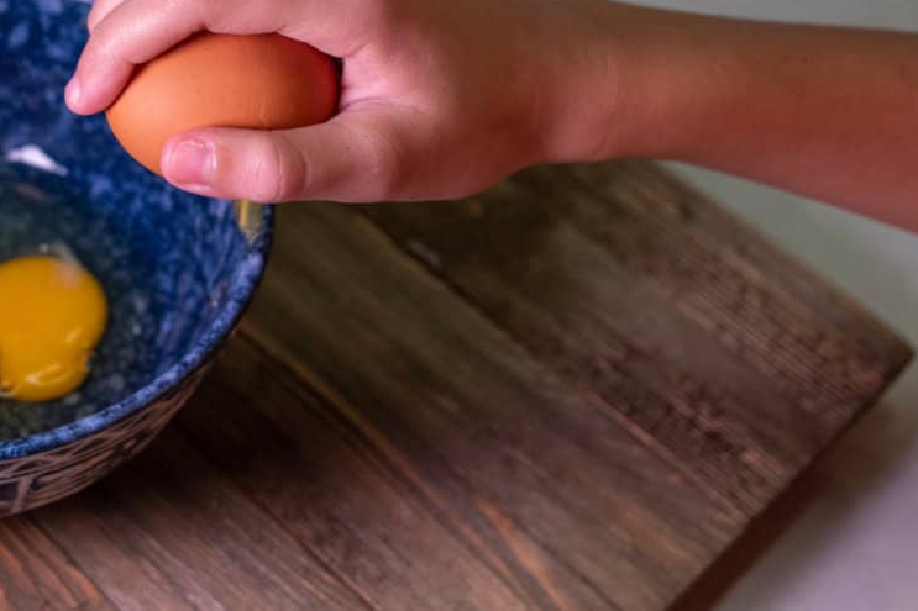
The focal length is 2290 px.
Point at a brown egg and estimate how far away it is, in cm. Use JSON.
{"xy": [224, 89], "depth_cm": 52.9}
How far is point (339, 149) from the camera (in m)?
0.518
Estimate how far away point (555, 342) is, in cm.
62.1
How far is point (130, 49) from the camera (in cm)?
53.0
